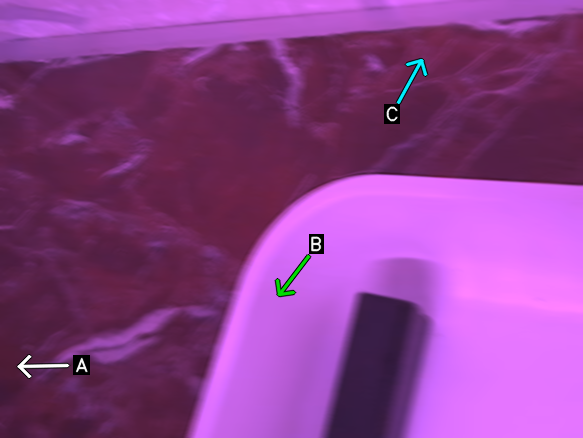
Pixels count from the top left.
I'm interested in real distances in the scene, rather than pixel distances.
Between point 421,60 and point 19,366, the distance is 29.5cm.
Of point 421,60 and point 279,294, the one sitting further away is point 421,60.
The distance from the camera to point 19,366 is 38.9cm.
